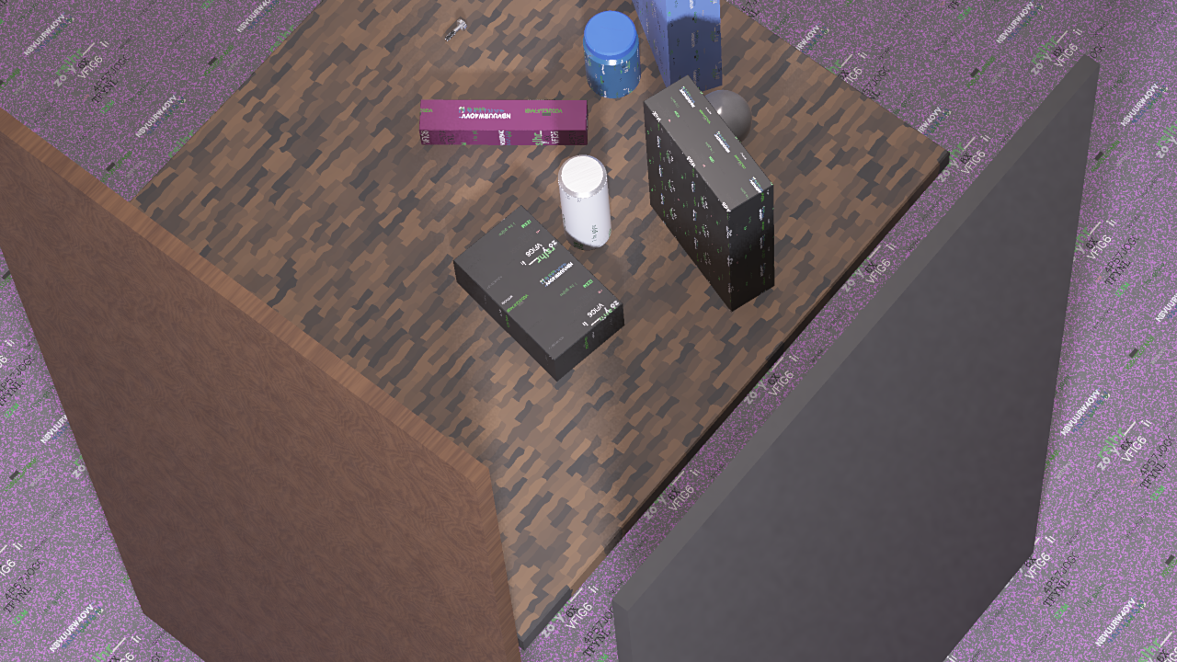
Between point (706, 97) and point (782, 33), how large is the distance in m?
1.187

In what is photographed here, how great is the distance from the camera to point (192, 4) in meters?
5.751

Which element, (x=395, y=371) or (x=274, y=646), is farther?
(x=274, y=646)

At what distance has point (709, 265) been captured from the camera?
14.549 feet

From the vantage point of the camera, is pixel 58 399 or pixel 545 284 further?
pixel 58 399

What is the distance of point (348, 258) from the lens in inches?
177.65

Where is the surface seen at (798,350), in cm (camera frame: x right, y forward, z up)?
(28.4, 547.0, -2.7)

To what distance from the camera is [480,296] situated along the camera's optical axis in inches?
175.28

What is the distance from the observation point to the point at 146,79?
18.703 ft

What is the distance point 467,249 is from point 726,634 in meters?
0.525

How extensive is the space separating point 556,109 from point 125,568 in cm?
116.2

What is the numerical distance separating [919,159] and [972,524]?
1.942 ft

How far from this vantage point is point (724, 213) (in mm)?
4263

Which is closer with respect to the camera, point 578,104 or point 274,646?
point 578,104

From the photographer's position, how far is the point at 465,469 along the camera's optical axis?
12.632 feet

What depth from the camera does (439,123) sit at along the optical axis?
454.1 centimetres

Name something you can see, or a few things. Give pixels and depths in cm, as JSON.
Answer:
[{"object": "jar", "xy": [611, 54], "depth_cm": 449.5}]

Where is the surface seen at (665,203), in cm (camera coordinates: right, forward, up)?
(8.5, 446.0, 14.0)
